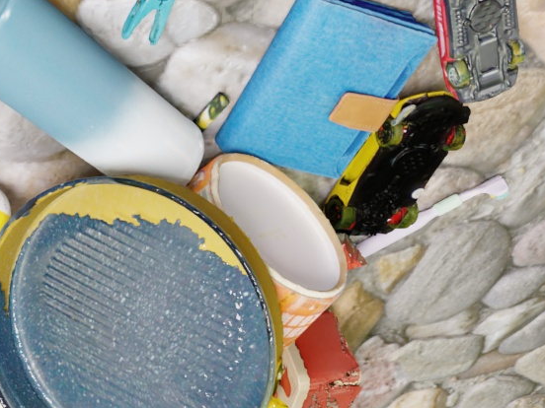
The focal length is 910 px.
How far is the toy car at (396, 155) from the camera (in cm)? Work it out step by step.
Edge pixels: (448, 92), (349, 236)
Actual span: about 13.3 cm
Span in the image = sqrt((448 - 349)^2 + (236 - 92)^2) = 175 px
Depth = focal length * actual span / span in the image = 910 * 13.3 / 175 = 69.2 cm
